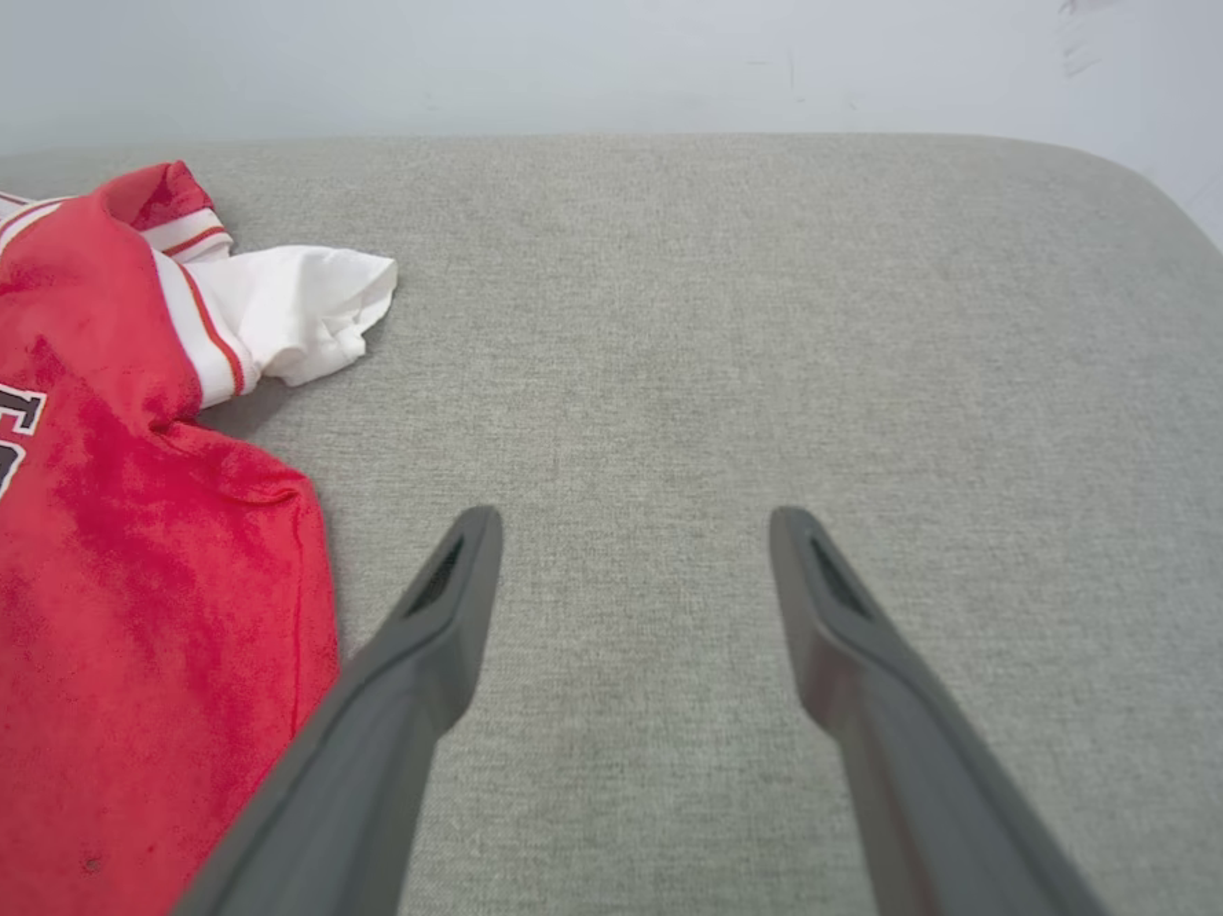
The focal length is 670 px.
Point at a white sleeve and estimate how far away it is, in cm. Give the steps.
Pixel: (295, 297)
Edge pixels: (224, 326), (392, 299)
Size in the image = √((392 − 224)² + (326 − 299)²) = 170 px
True size ≈ 6.2 cm
Distance = focal length × true size ÷ size in the image = 670 × 6.2 ÷ 170 = 24.4 cm
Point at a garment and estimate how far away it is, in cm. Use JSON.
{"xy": [44, 596], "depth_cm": 18.3}
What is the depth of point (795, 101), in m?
0.51
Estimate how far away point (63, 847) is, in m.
0.15
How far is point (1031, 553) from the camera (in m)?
0.21
